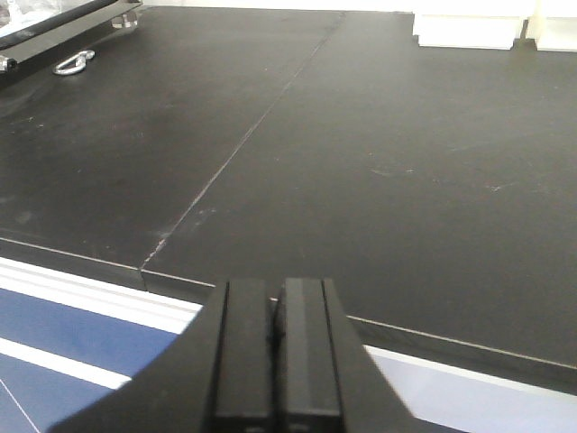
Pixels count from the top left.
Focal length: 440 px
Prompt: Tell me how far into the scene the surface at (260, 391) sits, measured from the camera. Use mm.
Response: 76 mm.

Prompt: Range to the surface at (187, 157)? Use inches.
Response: 17.9 in.

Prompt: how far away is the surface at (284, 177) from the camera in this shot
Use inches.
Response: 16.1 in.

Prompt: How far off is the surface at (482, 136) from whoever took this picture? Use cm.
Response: 44.3 cm.

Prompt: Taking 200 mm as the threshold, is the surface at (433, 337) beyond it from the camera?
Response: Yes.

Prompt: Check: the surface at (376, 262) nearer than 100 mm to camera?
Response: No.

